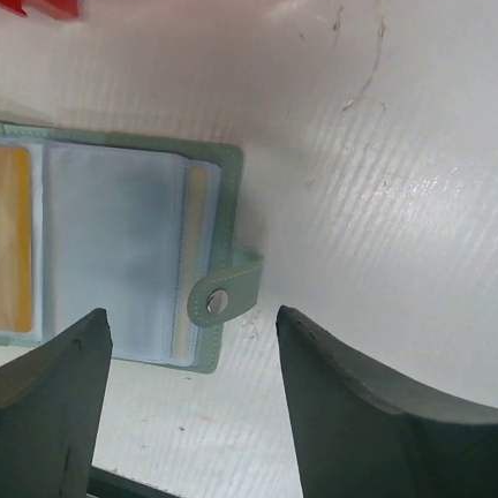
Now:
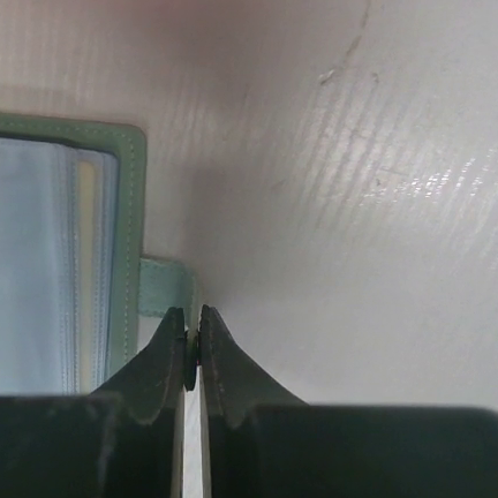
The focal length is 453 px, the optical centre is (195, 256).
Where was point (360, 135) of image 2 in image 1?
[371, 148]
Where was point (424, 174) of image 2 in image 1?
[420, 178]
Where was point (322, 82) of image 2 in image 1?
[344, 108]
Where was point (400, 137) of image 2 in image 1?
[401, 150]
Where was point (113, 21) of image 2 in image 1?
[194, 61]
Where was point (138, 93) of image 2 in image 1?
[209, 113]
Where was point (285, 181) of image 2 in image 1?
[314, 181]
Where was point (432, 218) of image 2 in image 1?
[426, 212]
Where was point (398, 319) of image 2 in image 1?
[400, 292]
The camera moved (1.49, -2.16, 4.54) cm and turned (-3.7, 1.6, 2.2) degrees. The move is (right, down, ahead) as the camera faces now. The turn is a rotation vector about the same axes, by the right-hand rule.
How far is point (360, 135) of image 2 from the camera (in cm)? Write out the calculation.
Same point in image 1: (371, 148)
Lens distortion: small
Corrected for the turn = (371, 148) rotated by (3.7, -1.6, -2.2) degrees = (355, 111)
Disparity in y = 111 - 135 = -24 px
Pixels from centre = 111 - 256 = -145 px
Depth = (focal length * move down - pixels from centre * move ahead) / disparity = (453 * (-2.16) - (-145) * 4.54) / (-24) = (-978.48 - (-658.3)) / (-24) = -320.18 / (-24) = 13.3 cm
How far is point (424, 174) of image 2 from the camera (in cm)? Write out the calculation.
Same point in image 1: (420, 178)
Lens distortion: small
Corrected for the turn = (420, 178) rotated by (3.7, -1.6, -2.2) degrees = (404, 140)
Disparity in y = 140 - 174 = -34 px
Pixels from centre = 140 - 256 = -116 px
Depth = (focal length * move down - pixels from centre * move ahead) / disparity = (453 * (-2.16) - (-116) * 4.54) / (-34) = (-978.48 - (-526.64)) / (-34) = -451.84 / (-34) = 13.3 cm
